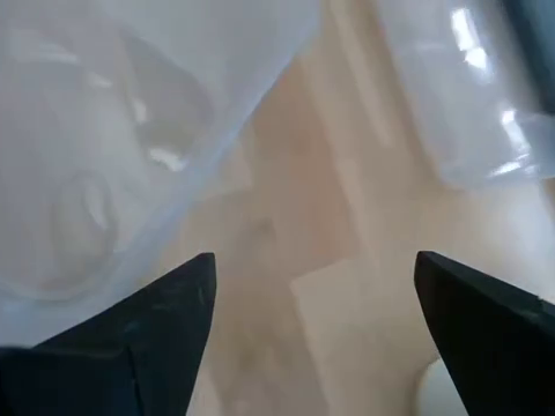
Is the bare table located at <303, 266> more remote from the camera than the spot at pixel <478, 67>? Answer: no
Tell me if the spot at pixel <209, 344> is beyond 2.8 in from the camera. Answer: yes
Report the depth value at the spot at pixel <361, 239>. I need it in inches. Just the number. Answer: 8.0
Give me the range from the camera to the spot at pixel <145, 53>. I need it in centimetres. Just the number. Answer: 17.8
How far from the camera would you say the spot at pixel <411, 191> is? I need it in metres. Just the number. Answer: 0.222
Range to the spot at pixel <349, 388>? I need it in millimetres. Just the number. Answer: 183
